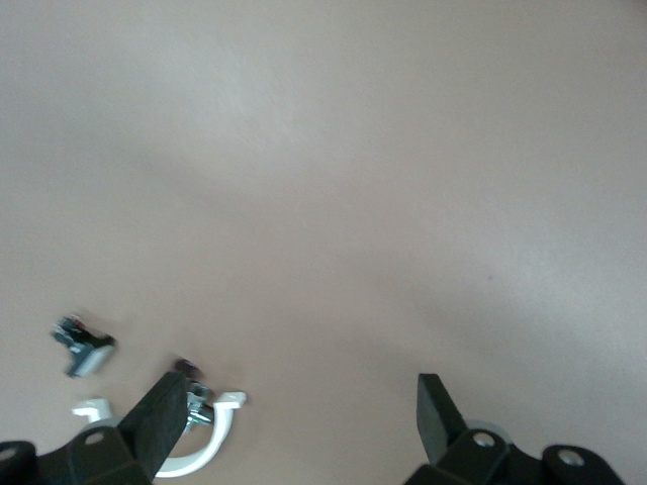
Operator: Next, the distance between the point at (330, 192) and the clamp near (222, 425).
Robot: 0.286 m
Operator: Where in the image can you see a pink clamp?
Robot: can't see any pink clamp
Operator: Estimate the distance between the camera and the point at (618, 374).
Robot: 0.414 m
